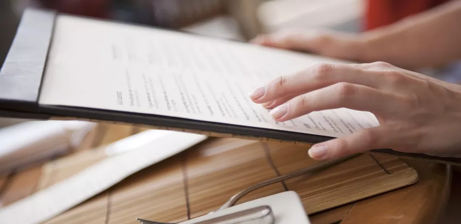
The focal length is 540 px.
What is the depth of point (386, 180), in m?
0.31
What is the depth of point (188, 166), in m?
0.37
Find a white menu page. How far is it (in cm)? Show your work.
Pixel: (177, 77)
Endpoints: (50, 54), (375, 119)
Size in pixels = √((375 - 50)² + (119 - 54)²) = 331 px
True size ≈ 21.0 cm
Depth = focal length · true size / size in pixels = 540 · 21.0 / 331 = 34.3 cm
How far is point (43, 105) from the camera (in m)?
0.28
